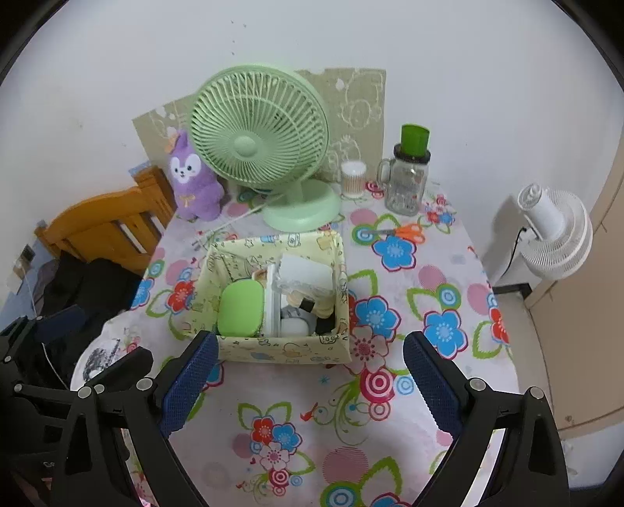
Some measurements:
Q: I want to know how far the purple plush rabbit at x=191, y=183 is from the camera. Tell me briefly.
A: Along the camera's viewing axis, the purple plush rabbit at x=191, y=183 is 0.458 m out.
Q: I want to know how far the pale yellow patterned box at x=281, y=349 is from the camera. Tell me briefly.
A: Along the camera's viewing axis, the pale yellow patterned box at x=281, y=349 is 0.247 m out.
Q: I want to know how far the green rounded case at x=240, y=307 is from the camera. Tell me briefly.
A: Along the camera's viewing axis, the green rounded case at x=240, y=307 is 0.327 m out.
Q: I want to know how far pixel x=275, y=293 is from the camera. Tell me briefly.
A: Along the camera's viewing axis, pixel x=275, y=293 is 0.336 m out.
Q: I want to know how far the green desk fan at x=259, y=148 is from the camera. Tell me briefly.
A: Along the camera's viewing axis, the green desk fan at x=259, y=148 is 0.288 m out.
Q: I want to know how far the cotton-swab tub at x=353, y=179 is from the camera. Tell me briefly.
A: Along the camera's viewing axis, the cotton-swab tub at x=353, y=179 is 0.479 m out.
